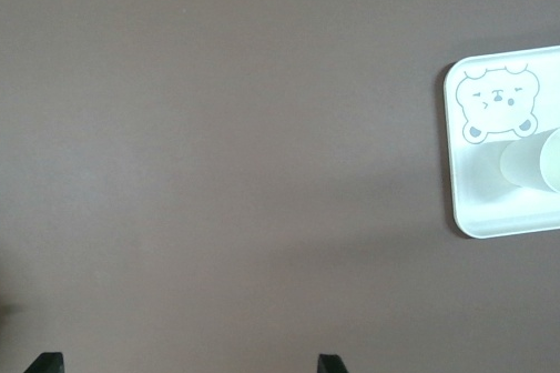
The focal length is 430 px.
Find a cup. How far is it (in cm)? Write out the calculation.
Location: (536, 160)
Edge pixels: (534, 134), (534, 188)
Span in the image = 188 - 134 = 54 px
True span ≈ 6.2 cm
Distance from the camera = focal length * true span / span in the image = 430 * 6.2 / 54 = 49.4 cm
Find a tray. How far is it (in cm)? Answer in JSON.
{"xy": [506, 98], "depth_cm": 52.4}
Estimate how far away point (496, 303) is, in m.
0.548
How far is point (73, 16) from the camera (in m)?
0.522
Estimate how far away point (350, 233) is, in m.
0.542
